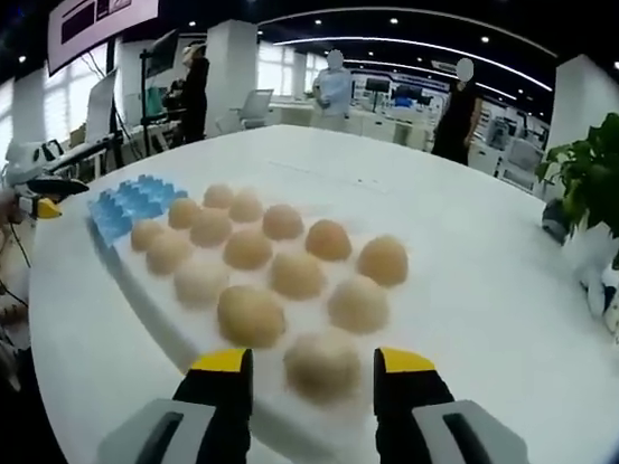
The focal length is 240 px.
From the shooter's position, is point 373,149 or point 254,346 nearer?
point 254,346

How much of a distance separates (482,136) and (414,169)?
2740 millimetres

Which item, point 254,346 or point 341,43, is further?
point 341,43

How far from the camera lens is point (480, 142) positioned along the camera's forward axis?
2.12 meters

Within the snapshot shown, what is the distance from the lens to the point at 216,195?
270 mm

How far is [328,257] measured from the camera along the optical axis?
0.20 m

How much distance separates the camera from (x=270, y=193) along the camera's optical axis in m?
0.39

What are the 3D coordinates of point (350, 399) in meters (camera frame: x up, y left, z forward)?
(-0.102, -0.025, 0.116)

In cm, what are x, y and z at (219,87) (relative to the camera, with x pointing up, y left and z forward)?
(255.5, 157.6, 339.6)

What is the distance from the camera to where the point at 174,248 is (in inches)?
7.07

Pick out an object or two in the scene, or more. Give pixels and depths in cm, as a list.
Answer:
- tabletop [487, 267]: 24.8 cm
- white tray [285, 429]: 10.4 cm
- blue egg tray [130, 204]: 28.1 cm

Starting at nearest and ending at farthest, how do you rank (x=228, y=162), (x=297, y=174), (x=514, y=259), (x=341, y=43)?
(x=514, y=259), (x=297, y=174), (x=228, y=162), (x=341, y=43)

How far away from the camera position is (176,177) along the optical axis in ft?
1.52

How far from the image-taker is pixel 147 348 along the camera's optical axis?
139 millimetres

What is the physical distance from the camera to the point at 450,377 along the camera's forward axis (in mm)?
131

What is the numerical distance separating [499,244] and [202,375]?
426mm

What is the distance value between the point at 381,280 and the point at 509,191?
2.540 ft

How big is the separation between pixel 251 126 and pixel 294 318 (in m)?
2.50
